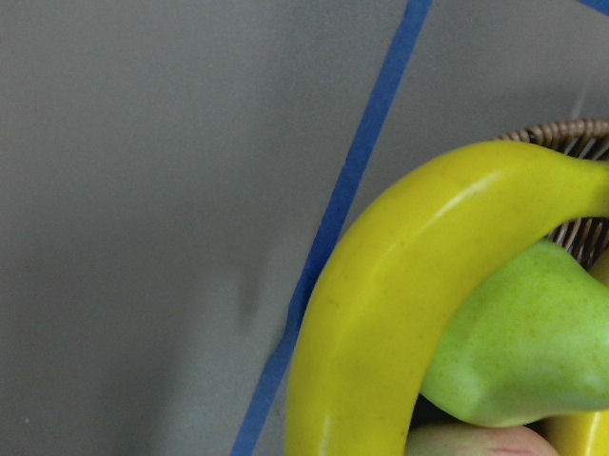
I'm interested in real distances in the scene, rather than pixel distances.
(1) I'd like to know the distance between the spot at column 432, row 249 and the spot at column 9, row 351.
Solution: 19.4 cm.
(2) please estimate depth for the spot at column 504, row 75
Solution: 19.8 cm.
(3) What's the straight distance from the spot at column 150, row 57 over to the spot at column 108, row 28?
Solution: 2.0 cm.
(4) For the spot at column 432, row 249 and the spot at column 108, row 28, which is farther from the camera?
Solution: The spot at column 108, row 28.
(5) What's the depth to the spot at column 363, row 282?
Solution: 12.7 cm.
